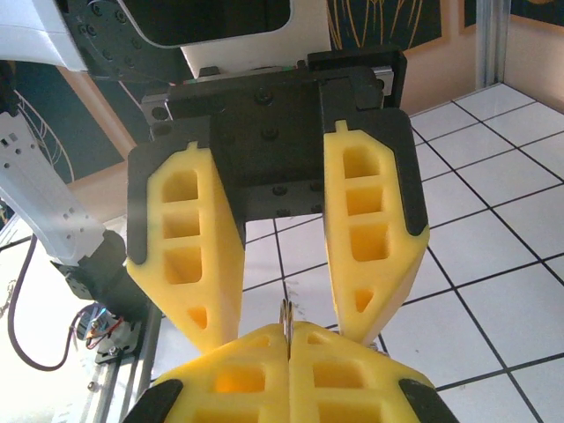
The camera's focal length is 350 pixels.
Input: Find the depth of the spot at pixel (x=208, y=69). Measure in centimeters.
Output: Somewhere near 14.1 centimeters.
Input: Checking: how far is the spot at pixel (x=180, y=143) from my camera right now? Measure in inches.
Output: About 4.4 inches from the camera.
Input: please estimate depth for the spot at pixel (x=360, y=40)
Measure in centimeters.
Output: About 66.5 centimeters from the camera.
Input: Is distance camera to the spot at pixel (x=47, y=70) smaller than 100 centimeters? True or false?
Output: true
